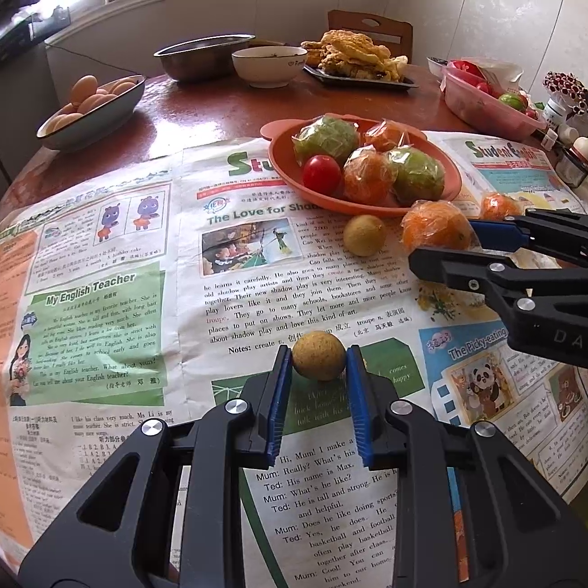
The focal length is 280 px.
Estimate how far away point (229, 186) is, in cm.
19.5
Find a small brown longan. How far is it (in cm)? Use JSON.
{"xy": [318, 352], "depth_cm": 11.5}
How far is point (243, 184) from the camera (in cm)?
19.7
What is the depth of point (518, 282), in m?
0.090
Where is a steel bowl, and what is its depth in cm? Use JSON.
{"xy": [213, 64], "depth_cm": 32.1}
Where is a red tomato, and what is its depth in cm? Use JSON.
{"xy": [321, 172], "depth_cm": 17.8}
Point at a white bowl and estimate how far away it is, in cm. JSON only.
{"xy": [261, 66], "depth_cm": 28.5}
